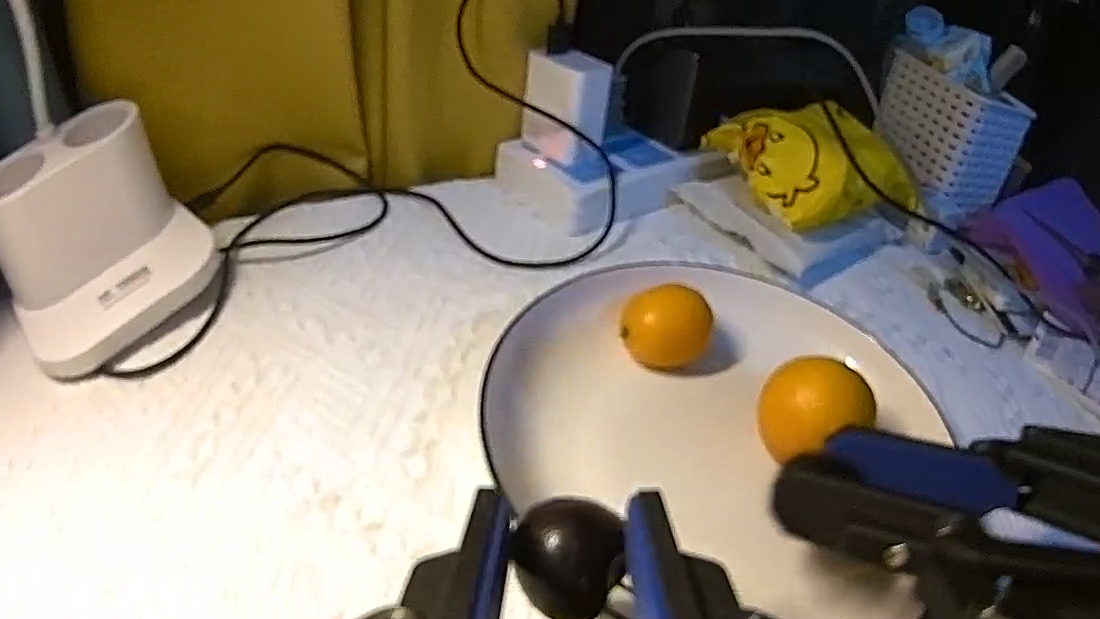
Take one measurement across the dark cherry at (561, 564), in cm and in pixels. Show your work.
Physical span ≈ 2.4 cm
Endpoints: (539, 611), (592, 503)
Apparent span = √((592 − 539)² + (611 − 503)²) = 120 px
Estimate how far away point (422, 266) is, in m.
0.28
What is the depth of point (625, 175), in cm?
32.5
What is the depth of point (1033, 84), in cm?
68.9
